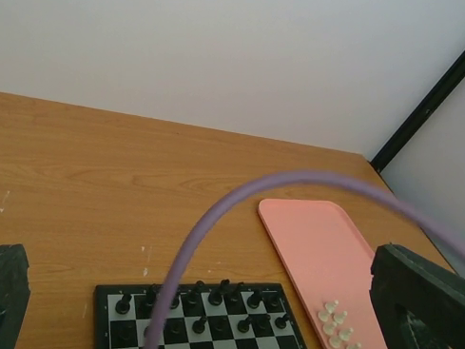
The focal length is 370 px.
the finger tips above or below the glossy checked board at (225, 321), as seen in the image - Above.
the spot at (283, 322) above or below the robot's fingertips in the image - Below.
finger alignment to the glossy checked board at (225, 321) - Right by 34 mm and down by 357 mm.
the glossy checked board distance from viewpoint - 486 mm.
